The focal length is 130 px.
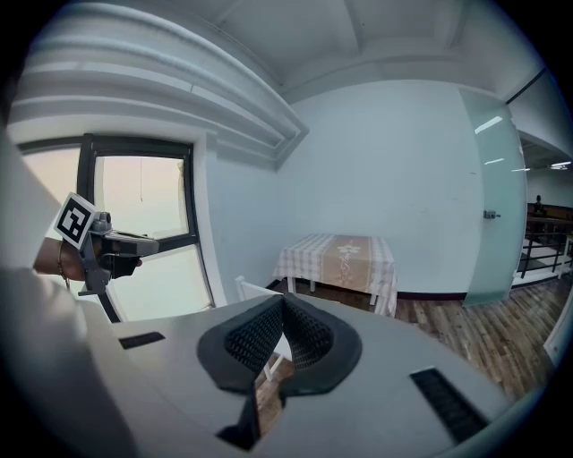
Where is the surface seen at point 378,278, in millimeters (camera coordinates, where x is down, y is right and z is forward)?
(322, 580, 716)

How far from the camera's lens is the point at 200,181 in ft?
3.200

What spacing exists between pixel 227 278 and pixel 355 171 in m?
1.649

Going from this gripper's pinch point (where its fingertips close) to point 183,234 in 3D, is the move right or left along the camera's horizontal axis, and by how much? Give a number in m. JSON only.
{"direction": "left", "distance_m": 0.914}

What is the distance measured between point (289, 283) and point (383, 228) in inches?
42.89

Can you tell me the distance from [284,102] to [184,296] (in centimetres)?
205.2

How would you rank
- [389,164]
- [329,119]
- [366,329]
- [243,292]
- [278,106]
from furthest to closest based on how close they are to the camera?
[329,119], [389,164], [278,106], [243,292], [366,329]

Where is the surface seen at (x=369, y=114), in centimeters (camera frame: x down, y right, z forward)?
(-120.7, 90.1, 105.8)

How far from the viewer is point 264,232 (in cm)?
160.2

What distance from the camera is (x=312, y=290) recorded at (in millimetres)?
1633

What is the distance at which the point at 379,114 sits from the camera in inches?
39.65

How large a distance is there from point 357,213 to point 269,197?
1054 millimetres

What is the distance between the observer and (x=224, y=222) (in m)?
1.134

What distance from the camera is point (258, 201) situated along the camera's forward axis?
150.9 cm

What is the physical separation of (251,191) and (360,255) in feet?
3.921

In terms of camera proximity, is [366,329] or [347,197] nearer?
[366,329]

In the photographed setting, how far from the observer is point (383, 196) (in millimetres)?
1168

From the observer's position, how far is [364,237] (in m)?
1.218

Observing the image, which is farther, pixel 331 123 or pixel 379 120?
pixel 331 123

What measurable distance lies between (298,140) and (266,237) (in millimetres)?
1285

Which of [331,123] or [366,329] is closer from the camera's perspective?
[366,329]

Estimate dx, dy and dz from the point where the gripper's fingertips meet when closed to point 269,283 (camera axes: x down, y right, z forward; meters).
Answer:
(0.694, -0.197, 1.610)

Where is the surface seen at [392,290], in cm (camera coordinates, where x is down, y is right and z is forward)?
(37.4, 63.5, 63.2)

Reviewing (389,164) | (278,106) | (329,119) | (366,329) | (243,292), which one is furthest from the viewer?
(329,119)

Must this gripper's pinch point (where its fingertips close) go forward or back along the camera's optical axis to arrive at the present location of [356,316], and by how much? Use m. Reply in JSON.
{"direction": "back", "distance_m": 0.038}

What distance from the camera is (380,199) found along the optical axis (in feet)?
3.895

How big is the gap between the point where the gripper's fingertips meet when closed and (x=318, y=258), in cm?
87.5
